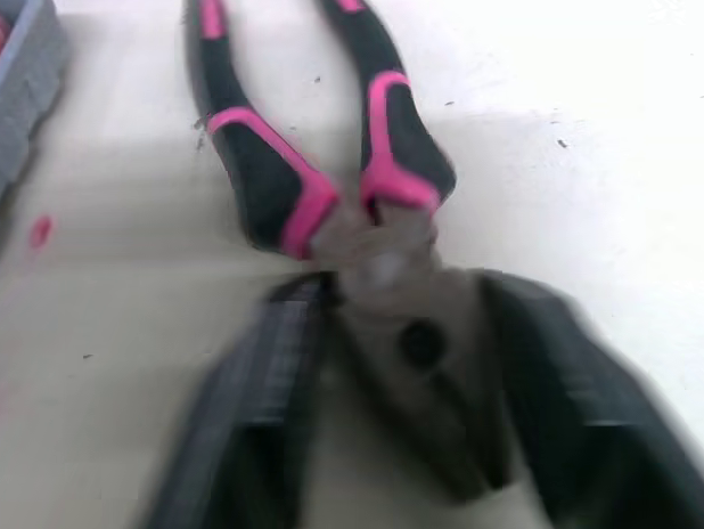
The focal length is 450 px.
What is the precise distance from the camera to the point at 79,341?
0.324 ft

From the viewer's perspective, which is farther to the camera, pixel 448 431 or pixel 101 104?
pixel 101 104

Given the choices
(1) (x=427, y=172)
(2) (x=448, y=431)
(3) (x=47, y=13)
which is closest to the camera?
(2) (x=448, y=431)

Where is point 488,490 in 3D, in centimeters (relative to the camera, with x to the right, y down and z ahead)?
(2.3, 3.8, 7.5)

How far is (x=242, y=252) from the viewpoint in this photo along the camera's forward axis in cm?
11.0

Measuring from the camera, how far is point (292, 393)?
0.061 metres

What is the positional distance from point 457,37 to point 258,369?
12.9 cm

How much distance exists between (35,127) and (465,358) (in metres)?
0.138

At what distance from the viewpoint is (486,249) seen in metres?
0.109

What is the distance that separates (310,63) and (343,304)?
0.296 ft

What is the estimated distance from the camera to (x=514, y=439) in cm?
7.7

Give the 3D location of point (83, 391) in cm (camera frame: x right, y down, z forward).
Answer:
(-5.6, 2.6, 9.3)

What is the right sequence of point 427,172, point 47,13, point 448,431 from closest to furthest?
point 448,431 → point 427,172 → point 47,13

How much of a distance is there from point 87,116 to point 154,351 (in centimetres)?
8.1

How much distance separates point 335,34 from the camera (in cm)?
14.5

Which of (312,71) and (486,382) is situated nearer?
(486,382)

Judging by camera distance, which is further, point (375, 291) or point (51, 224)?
point (51, 224)

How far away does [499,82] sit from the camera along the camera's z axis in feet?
0.440

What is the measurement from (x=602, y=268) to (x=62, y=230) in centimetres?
13.3

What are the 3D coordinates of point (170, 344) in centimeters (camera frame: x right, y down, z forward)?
(-4.0, 1.8, 9.8)

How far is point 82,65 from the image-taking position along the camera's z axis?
14.4 centimetres

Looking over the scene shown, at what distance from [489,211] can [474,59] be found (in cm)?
5.7

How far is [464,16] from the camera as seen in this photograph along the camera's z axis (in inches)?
5.85
